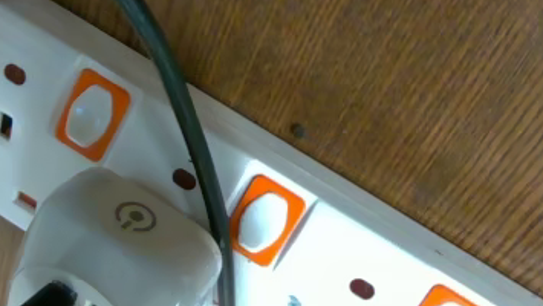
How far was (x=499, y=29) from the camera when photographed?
117mm

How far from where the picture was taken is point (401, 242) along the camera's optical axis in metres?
0.127

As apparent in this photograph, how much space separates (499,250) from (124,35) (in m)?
0.125

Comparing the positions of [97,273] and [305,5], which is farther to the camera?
[305,5]

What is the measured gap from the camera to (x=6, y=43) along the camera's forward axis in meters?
0.137

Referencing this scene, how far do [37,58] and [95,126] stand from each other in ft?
0.078

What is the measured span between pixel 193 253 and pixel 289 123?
4.9cm

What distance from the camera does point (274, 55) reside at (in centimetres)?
13.8

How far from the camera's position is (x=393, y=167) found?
0.139m

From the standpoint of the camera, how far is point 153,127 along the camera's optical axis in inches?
5.19

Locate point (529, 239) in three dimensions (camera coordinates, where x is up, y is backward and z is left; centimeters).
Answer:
(-2.4, -13.3, -7.1)

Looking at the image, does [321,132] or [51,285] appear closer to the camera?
[51,285]

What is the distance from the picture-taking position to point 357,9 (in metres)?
0.126

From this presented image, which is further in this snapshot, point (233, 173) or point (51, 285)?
point (233, 173)

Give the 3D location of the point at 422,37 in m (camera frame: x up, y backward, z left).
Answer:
(0.029, -0.123, -0.038)

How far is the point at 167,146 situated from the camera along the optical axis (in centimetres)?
13.2

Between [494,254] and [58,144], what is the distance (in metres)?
0.127

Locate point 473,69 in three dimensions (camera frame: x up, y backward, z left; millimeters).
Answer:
(21, -122, -50)

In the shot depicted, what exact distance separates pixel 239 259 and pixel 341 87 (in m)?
0.054

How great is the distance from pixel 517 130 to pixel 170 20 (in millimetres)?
99

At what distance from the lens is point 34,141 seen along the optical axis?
0.469 ft
